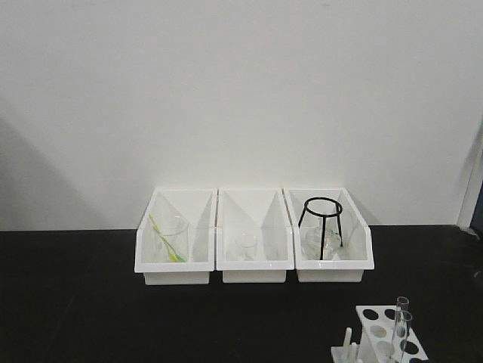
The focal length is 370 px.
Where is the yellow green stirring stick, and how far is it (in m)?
(174, 257), 0.826 m
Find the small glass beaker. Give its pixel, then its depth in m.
(246, 244), 0.880 m
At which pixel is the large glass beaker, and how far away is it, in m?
(168, 233), 0.932 m
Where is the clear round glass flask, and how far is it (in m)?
(331, 244), 0.885 m
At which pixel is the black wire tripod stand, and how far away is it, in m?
(306, 209), 0.917 m
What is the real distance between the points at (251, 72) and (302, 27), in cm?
13.8
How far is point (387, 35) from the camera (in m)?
0.78
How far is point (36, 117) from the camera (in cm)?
82.9
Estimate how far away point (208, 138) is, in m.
0.86
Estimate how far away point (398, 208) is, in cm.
95.9
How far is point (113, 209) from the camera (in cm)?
93.2
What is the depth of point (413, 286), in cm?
77.2
